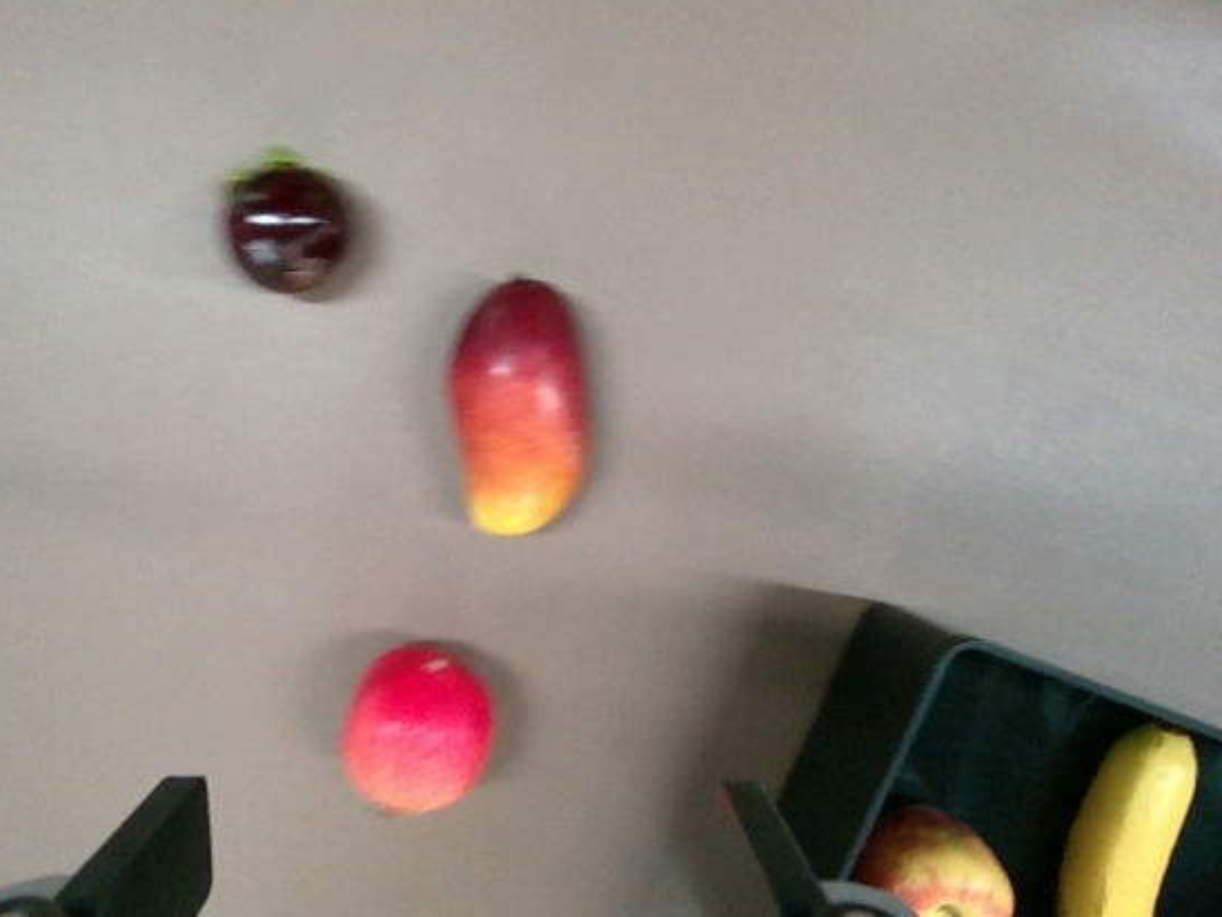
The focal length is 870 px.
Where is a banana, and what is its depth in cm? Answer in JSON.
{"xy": [1136, 806], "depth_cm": 43.6}
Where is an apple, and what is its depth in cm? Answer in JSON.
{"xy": [922, 855], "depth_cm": 41.8}
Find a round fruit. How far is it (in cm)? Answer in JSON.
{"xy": [417, 740], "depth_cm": 40.3}
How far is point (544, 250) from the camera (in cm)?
43.8
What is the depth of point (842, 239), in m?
0.43
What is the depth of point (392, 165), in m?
0.43
